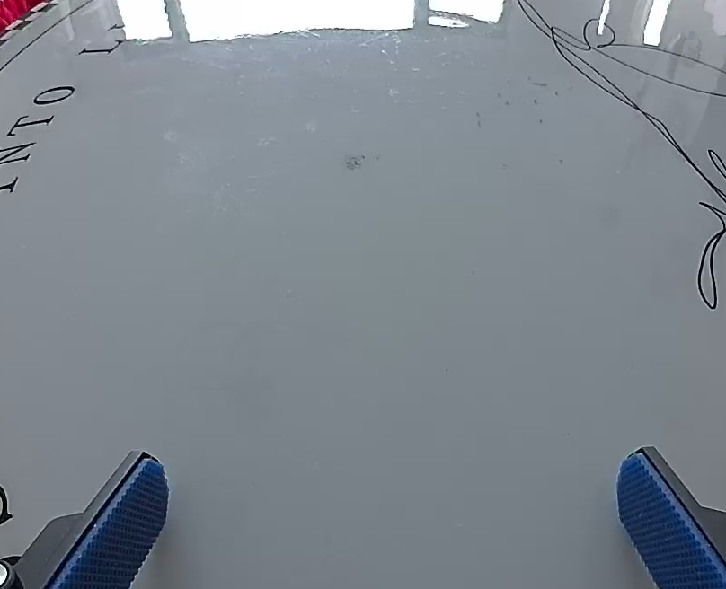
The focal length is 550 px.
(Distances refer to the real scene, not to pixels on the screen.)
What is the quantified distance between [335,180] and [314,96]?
50mm

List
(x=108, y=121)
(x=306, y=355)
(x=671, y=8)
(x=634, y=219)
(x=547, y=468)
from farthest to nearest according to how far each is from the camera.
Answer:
1. (x=671, y=8)
2. (x=108, y=121)
3. (x=634, y=219)
4. (x=306, y=355)
5. (x=547, y=468)

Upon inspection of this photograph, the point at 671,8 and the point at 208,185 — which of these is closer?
the point at 208,185

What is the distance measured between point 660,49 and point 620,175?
0.111 meters

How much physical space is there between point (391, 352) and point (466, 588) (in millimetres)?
59

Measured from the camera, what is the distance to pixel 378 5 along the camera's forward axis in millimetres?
248

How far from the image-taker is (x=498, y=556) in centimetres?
10.5

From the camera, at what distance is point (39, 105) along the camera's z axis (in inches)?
8.65

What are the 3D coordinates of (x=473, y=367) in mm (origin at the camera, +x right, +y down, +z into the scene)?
(27, 18, 132)

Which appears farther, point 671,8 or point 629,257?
point 671,8

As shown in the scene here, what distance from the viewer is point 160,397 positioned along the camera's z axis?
131 mm

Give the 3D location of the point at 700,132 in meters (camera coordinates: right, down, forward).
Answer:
(0.133, -0.066, 0.186)

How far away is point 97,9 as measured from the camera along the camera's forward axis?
0.282 metres

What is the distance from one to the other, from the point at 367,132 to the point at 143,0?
200 mm

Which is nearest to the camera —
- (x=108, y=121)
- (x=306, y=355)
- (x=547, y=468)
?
(x=547, y=468)

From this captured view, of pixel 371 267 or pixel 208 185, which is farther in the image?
pixel 208 185

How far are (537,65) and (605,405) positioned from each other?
0.502 feet

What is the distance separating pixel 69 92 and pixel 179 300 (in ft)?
0.490

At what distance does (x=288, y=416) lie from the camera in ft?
0.418

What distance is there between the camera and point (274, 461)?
0.121 m

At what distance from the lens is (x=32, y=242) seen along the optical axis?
0.167m

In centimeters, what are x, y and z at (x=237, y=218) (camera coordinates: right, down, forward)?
(-3.8, -2.3, 16.6)

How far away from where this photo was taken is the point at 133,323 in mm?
145
